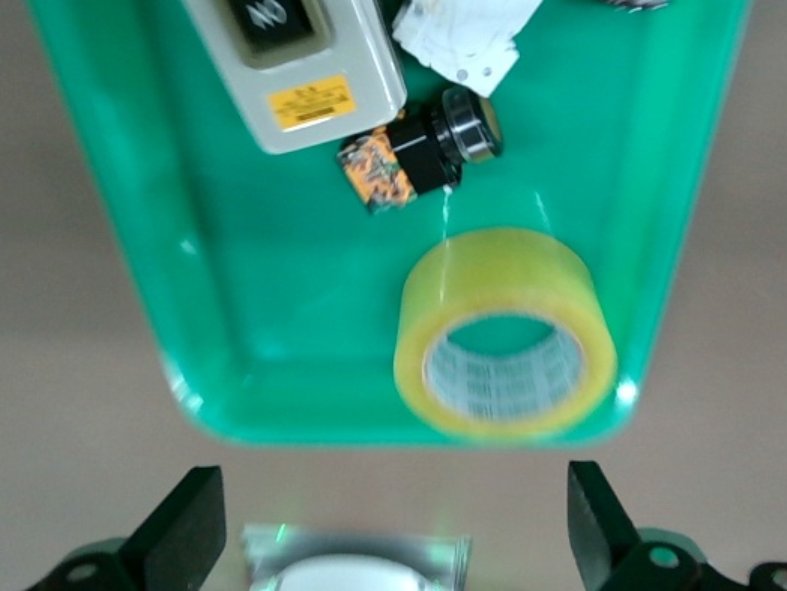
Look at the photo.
The off-center distance of the small black knob seen at <419, 158> from the gripper centerline is 0.3 centimeters right.
In image space, the end effector points at the small black knob seen at <419, 158> after moving up.
